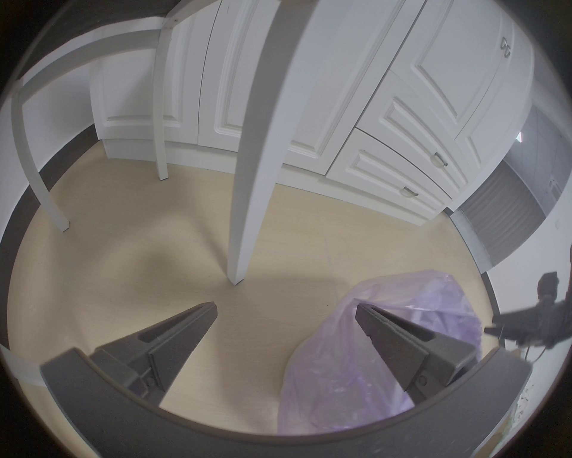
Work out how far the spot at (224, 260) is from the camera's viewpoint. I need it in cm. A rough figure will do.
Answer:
30 centimeters
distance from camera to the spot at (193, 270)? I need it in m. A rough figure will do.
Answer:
0.27 meters
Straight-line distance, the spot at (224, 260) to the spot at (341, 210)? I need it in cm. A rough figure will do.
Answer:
44 centimeters
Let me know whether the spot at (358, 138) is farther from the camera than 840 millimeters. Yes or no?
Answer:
No
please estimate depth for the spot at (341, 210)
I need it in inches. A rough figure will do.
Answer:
22 inches
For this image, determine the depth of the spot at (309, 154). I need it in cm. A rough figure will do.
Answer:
43 centimeters
